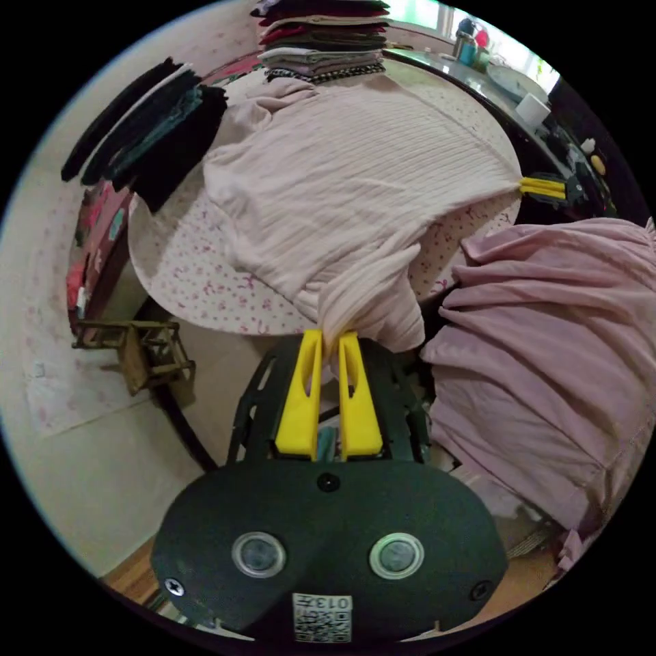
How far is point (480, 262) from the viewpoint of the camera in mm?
236

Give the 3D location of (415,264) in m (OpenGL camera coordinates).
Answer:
(0.134, 0.106, -0.275)

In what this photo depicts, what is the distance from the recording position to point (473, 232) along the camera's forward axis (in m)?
0.258

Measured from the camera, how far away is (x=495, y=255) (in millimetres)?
200

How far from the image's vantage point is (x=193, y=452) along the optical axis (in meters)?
1.168

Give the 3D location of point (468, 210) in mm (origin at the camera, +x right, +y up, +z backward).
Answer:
(254, 223, -256)

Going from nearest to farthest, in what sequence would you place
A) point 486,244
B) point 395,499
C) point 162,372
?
point 395,499, point 486,244, point 162,372

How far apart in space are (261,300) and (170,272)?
0.876 ft

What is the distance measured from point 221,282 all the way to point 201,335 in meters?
1.137

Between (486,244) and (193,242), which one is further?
(193,242)

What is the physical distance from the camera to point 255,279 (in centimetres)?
31.0

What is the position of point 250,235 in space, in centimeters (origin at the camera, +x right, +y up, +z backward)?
(-13.5, 16.4, -28.5)

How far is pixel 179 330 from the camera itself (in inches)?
47.96

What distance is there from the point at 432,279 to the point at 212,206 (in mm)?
462

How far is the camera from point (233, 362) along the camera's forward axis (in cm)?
117.5

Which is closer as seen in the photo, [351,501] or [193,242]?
[351,501]

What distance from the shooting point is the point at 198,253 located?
326 millimetres

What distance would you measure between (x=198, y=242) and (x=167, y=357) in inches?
58.35

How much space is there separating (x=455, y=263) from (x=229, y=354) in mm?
1290

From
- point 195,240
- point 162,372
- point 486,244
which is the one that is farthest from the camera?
point 162,372

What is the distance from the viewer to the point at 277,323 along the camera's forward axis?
307 mm

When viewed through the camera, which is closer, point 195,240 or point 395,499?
point 395,499

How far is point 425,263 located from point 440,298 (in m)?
0.067
